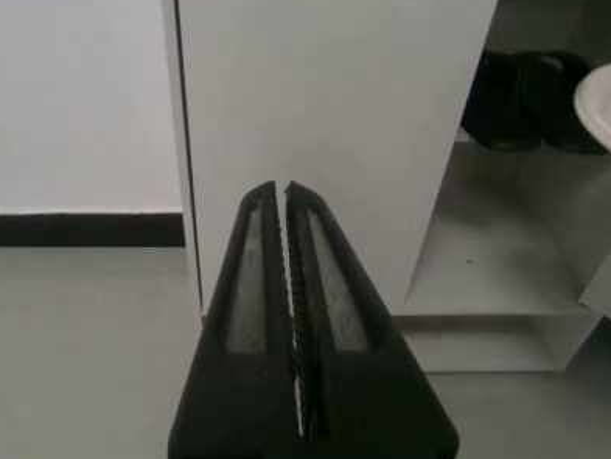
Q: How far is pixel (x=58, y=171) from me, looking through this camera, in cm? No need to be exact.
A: 69 centimetres.
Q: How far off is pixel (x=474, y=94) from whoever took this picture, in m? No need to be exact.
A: 0.53 metres.
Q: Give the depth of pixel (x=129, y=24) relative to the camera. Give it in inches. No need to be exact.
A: 23 inches.
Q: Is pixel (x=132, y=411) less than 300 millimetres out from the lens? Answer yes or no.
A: No.
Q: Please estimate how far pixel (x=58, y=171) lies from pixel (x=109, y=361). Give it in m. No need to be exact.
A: 0.28 metres.
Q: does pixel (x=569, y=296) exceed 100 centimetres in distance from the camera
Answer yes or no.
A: No.
